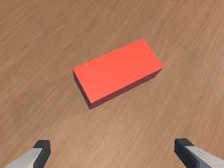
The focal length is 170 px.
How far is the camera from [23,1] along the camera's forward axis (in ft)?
0.73

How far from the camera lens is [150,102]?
0.20 meters

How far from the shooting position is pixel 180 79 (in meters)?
0.21

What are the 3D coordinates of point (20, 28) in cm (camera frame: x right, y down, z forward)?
(-11.5, -6.9, 20.5)

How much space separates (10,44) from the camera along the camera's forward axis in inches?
7.68

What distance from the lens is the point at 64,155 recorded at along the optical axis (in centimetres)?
16.1

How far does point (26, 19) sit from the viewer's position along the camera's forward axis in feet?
0.69

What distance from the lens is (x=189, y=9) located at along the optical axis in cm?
25.8

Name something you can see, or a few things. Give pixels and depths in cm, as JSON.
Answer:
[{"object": "block", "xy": [116, 73], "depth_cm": 17.1}]

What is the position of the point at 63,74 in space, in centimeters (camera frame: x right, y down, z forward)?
(-5.5, -1.0, 19.1)

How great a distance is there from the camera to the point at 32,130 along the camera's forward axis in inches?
6.47
